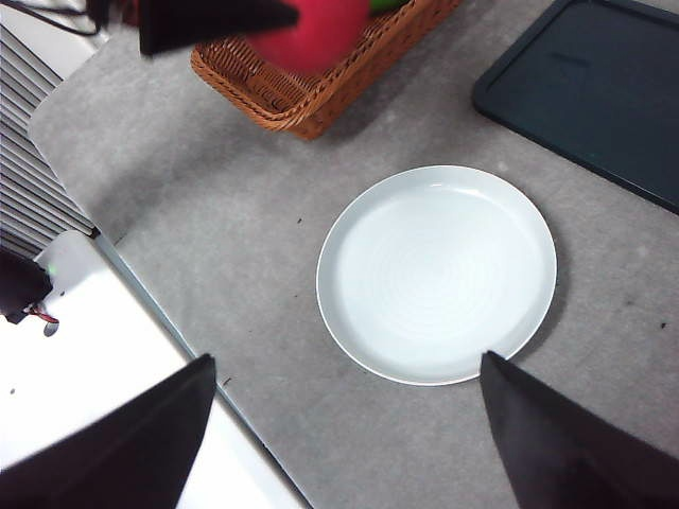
- Relative to the tomato near [319, 32], which way is the plate near [437, 274] in the photo: right or left?
- Right
- Given a 8 centimetres finger opening, is the plate near [437, 274] narrow enough? Yes or no?
- No
- The plate near [437, 274] won't move. To reach it, does the tomato near [319, 32] go up or down in the image?
- Down
